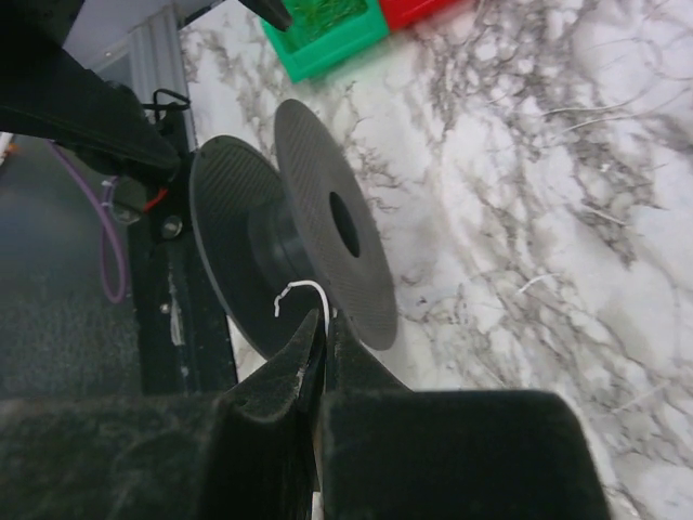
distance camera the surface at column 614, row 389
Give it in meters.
0.322 meters.
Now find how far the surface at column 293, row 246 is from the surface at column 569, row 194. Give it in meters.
0.247 meters.
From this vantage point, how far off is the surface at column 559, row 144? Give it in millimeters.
383 millimeters.
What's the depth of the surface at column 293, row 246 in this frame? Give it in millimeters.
299 millimeters.
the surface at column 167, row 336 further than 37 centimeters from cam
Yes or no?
Yes.
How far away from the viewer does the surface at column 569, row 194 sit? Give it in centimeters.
37.0 centimeters.
